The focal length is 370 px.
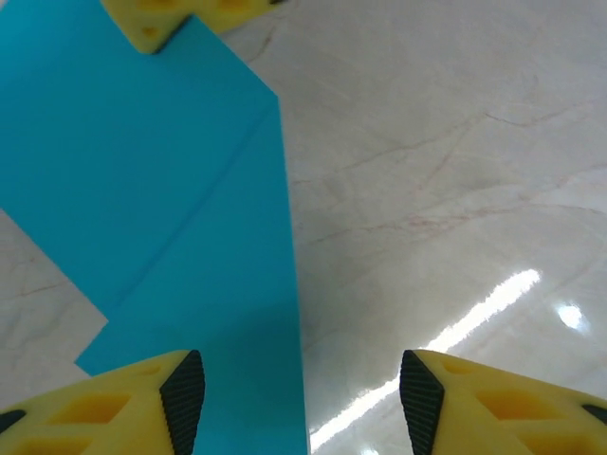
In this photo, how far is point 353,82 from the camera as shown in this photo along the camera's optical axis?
0.470 ft

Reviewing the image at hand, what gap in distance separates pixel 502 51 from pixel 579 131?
4.2cm

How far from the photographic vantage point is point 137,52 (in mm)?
145

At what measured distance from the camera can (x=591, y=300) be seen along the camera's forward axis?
0.138 metres

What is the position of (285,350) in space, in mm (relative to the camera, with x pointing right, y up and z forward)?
(-5, -46, 140)

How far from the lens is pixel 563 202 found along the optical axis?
0.140 meters

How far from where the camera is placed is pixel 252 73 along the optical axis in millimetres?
144

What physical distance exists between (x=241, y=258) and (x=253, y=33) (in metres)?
0.088

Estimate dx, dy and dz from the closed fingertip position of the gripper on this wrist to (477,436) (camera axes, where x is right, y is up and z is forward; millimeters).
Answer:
(27, 4, -37)

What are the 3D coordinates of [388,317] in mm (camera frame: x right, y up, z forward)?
(34, -33, 140)

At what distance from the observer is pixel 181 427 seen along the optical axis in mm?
78

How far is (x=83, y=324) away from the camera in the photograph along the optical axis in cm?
14.3

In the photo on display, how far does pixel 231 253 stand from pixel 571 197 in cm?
13.0

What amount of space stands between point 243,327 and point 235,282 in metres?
0.017

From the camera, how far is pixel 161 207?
0.466 ft

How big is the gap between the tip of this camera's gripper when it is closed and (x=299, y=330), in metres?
0.048

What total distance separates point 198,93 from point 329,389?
0.124 m

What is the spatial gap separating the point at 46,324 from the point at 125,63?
4.21 inches

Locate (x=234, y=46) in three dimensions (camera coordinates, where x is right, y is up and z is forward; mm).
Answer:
(-25, 71, 145)

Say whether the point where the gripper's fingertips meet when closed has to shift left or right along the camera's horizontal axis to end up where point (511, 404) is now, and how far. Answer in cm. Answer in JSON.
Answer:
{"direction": "right", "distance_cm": 4.0}

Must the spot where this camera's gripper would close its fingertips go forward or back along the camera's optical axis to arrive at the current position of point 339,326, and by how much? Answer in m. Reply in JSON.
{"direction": "forward", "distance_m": 0.048}

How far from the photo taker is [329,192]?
0.142m
